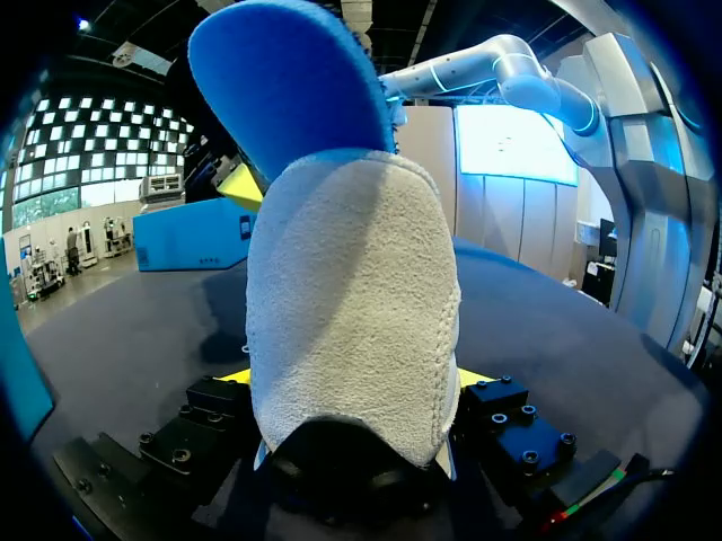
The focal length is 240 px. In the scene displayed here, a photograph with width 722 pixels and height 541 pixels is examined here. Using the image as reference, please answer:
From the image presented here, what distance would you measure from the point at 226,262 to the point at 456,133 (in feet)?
7.347

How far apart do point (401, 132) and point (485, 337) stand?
2.312 m

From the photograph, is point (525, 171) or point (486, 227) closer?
point (525, 171)

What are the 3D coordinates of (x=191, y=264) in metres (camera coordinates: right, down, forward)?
(-0.355, -0.025, 0.416)

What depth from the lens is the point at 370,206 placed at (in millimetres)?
55

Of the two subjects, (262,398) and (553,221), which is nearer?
(262,398)

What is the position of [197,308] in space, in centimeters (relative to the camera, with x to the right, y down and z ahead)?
(-20.2, 4.0, 24.9)

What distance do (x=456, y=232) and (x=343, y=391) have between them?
238.5 cm

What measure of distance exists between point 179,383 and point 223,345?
2.38 inches

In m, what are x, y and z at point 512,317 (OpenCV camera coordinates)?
(0.174, 0.047, 0.227)

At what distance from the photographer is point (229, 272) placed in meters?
0.406

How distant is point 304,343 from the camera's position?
0.176 ft

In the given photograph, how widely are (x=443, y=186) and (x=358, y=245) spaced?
2.317 m

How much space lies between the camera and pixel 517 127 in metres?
1.362

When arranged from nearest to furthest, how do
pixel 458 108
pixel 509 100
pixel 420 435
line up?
pixel 420 435 < pixel 509 100 < pixel 458 108

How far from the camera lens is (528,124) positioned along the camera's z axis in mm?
1279

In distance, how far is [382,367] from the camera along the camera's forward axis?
52 mm

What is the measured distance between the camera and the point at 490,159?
1648 mm

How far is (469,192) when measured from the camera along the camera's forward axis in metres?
2.029

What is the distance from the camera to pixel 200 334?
19.5 centimetres

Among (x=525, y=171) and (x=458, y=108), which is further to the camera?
(x=458, y=108)

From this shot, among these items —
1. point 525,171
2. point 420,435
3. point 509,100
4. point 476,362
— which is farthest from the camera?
point 525,171

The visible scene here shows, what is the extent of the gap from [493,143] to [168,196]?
145.60 inches
